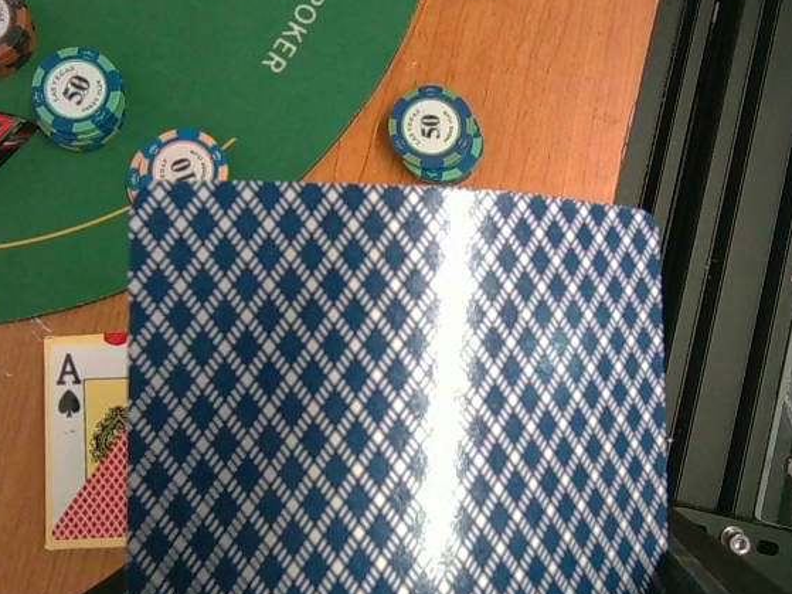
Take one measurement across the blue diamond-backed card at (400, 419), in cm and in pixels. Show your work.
Actual size ≈ 6.2 cm
Endpoints: (130, 418), (663, 421)
Size in the image = √((663 − 130)² + (421 − 418)²) = 533 px
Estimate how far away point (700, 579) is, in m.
0.064
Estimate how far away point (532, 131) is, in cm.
27.3
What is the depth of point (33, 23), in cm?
26.4
